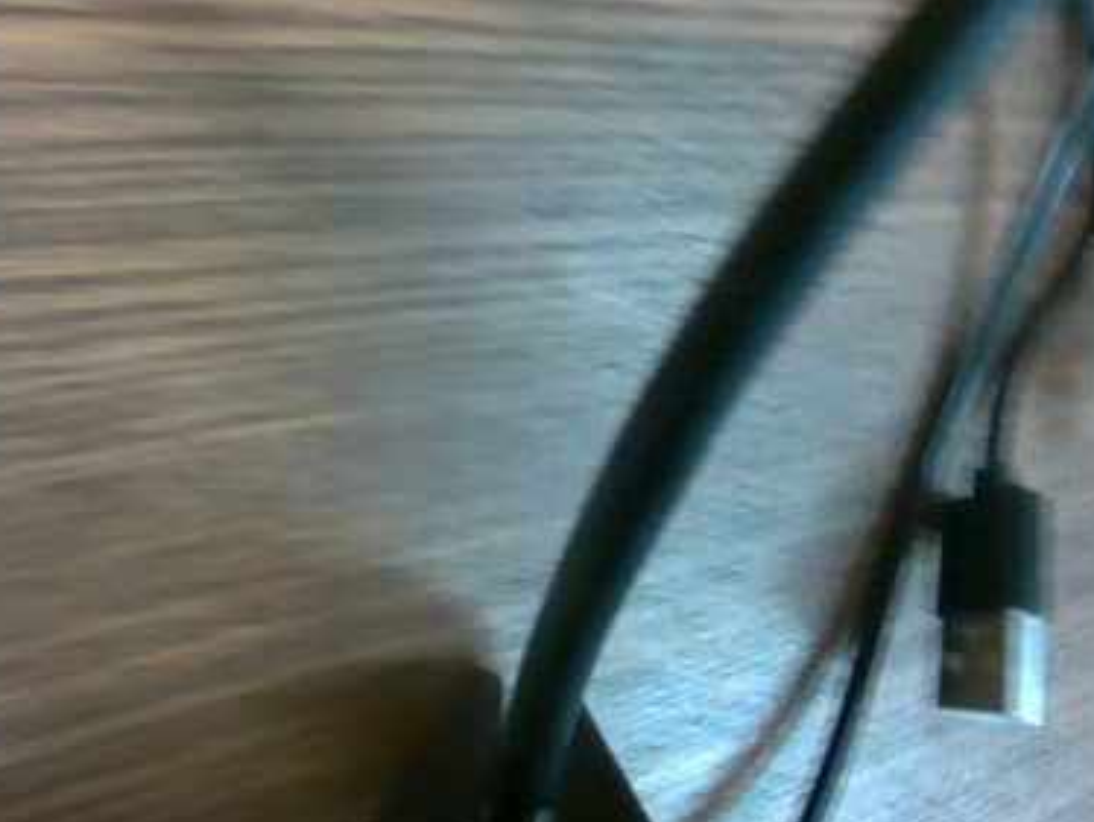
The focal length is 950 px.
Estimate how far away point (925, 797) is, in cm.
13.9
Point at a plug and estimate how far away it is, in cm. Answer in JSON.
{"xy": [993, 577], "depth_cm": 12.9}
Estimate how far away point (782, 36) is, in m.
0.112
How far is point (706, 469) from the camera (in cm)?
11.2
